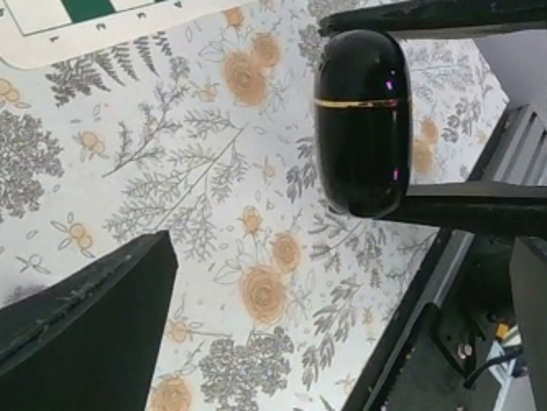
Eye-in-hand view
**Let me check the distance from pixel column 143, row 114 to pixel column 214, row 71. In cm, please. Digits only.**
7.9

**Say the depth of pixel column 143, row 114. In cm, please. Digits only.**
49.4

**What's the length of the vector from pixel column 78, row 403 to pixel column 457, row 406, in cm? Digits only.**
57.6

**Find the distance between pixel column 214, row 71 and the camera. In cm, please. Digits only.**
54.7

